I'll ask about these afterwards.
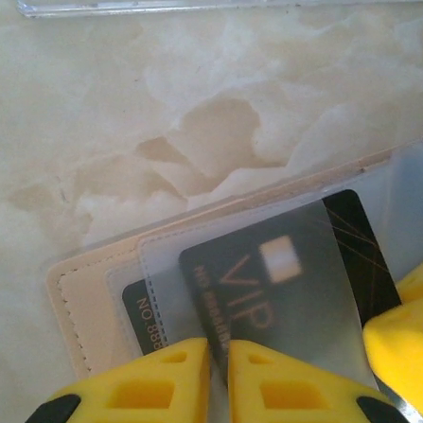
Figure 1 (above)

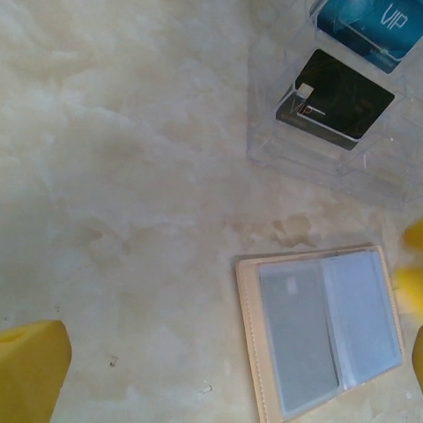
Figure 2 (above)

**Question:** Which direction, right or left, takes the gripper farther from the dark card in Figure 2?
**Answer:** Left.

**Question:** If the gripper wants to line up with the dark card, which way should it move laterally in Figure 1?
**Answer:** Left.

